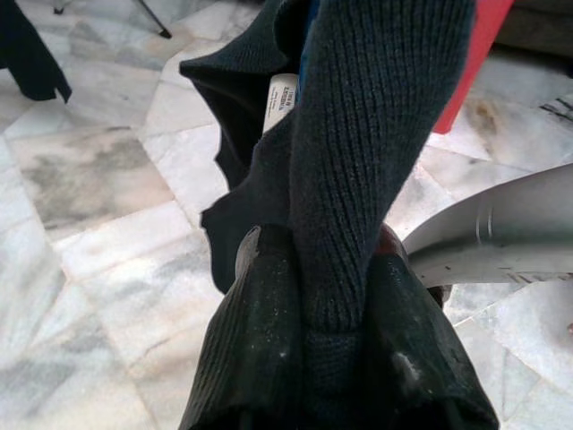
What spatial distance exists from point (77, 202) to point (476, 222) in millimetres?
961

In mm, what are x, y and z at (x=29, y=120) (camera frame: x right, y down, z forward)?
(-781, -276, 1061)

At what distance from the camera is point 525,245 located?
31.4cm

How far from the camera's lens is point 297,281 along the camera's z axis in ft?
0.21

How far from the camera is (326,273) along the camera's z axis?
0.206 ft

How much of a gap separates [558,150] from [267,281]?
1.39 meters

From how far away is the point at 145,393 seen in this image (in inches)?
29.75

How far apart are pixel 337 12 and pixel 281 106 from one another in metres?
0.06

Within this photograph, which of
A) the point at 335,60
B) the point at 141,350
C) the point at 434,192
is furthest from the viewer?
the point at 434,192

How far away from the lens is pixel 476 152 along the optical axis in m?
1.11

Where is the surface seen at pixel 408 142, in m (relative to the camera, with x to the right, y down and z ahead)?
(0.020, -0.012, 0.061)

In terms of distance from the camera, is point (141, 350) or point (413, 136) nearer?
point (413, 136)

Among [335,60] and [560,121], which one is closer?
[335,60]

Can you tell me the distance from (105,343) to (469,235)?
0.79 m

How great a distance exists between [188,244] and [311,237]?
2.936ft

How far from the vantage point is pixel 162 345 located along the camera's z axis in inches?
31.54

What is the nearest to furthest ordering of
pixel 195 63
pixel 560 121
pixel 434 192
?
pixel 195 63 < pixel 434 192 < pixel 560 121

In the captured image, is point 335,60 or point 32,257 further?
point 32,257

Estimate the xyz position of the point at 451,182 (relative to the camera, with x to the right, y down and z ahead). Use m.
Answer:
(0.473, -0.091, 1.054)

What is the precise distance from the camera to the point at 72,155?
1.01 metres

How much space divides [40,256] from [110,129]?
41.2 centimetres

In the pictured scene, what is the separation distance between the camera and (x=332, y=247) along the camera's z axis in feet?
0.20

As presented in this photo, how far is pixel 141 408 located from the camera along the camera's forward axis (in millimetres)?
742
